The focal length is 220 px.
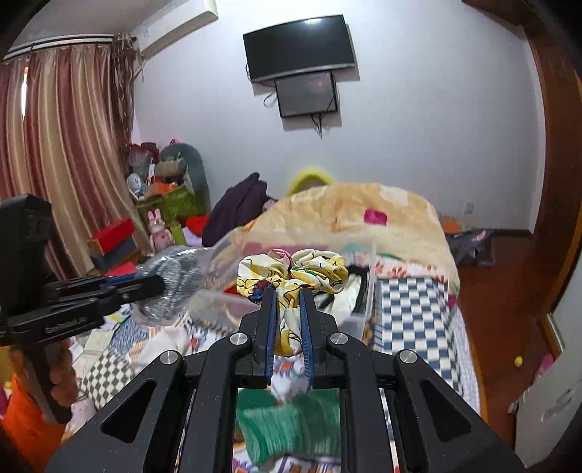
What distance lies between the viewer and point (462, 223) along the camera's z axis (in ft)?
3.91

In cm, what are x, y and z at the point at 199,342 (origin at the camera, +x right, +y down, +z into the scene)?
(-12.2, 14.4, 28.4)

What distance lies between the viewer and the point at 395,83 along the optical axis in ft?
3.56

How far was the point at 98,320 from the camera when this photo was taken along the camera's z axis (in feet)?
0.34

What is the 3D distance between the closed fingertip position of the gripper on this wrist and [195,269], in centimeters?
10.1

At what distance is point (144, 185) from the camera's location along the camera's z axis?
5.307ft

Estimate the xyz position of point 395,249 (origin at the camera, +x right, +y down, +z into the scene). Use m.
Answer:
(0.314, 0.022, 0.585)

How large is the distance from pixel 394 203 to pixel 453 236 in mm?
764

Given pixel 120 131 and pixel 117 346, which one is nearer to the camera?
pixel 117 346

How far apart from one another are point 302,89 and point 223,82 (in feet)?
2.12

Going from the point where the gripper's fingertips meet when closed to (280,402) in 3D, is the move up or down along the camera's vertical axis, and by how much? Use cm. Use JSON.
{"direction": "down", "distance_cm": 11.3}

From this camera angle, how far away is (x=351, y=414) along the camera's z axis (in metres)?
0.04

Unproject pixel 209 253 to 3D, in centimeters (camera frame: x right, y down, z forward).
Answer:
(-6.9, 1.1, 20.0)

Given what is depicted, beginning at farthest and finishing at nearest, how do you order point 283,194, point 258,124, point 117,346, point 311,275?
point 283,194 → point 258,124 → point 117,346 → point 311,275

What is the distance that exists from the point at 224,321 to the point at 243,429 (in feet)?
0.55

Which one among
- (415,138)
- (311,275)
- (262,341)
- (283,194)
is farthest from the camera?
(283,194)

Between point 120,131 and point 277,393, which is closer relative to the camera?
point 277,393

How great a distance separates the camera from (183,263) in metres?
0.18

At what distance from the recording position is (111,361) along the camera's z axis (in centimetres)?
24.7

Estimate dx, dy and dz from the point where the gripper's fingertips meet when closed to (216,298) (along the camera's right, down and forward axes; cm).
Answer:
(-8.3, 3.2, 12.9)

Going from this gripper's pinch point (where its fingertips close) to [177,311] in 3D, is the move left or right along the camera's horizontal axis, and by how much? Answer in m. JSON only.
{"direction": "left", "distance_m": 0.095}

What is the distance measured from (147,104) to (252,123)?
1.19 metres

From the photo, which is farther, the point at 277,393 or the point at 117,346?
the point at 117,346

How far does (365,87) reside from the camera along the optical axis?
116.8 cm

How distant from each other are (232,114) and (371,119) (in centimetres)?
101.7

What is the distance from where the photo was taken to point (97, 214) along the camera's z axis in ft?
4.44

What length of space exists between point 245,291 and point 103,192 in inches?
76.68
